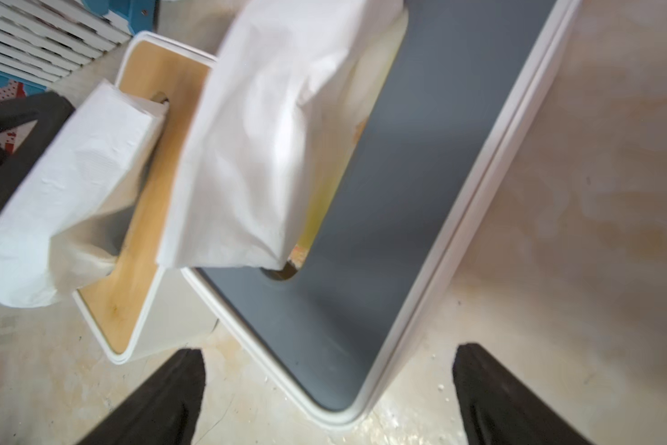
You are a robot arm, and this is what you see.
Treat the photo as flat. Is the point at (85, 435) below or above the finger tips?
below
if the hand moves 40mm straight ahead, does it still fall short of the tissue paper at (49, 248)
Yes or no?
yes
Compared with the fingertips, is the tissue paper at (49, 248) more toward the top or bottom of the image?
top
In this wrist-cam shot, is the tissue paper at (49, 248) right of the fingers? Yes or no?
no
